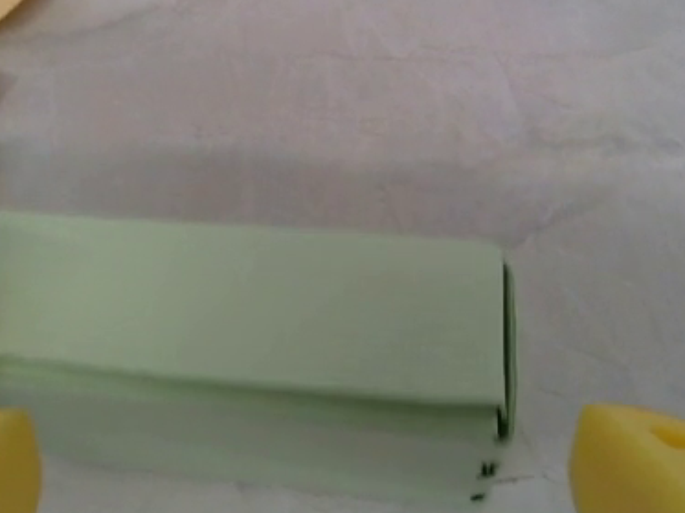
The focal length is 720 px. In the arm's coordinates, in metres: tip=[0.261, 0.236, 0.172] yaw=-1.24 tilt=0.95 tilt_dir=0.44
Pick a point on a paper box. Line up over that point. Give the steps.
Paper box: pixel (235, 317)
Spot straight below the gripper: (376, 505)
Gap right in the picture ≈ -0.023 m
Gap up in the picture ≈ 0.034 m
Picture right, in the arm's axes = (cos(yaw), sin(yaw)) = (cos(-1.24), sin(-1.24)) = (0.325, -0.946)
Picture up, in the arm's axes = (-sin(yaw), cos(yaw)) = (0.946, 0.325)
Move = gap right * picture right + gap up * picture up = -0.023 * (0.325, -0.946) + 0.034 * (0.946, 0.325) = (0.025, 0.033) m
New position = tip + move = (0.261, 0.236) + (0.025, 0.033) = (0.286, 0.269) m
Distance to move = sqrt(0.025^2 + 0.033^2) = 0.041 m
Lined up before moving (within 0.02 m)? 0.041 >= 0.02, so no
